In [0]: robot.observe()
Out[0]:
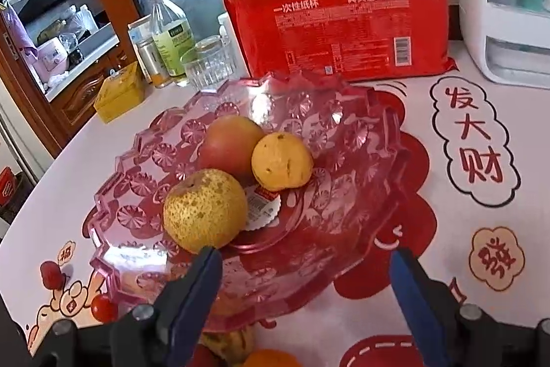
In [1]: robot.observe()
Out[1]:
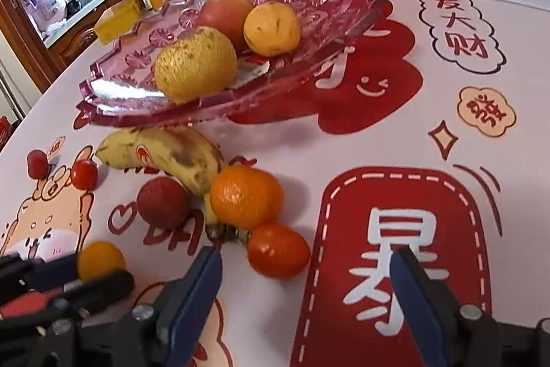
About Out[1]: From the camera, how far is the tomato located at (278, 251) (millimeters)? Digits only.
138

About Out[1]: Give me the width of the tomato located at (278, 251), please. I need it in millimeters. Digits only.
30

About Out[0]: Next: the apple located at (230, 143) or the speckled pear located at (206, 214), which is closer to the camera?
speckled pear

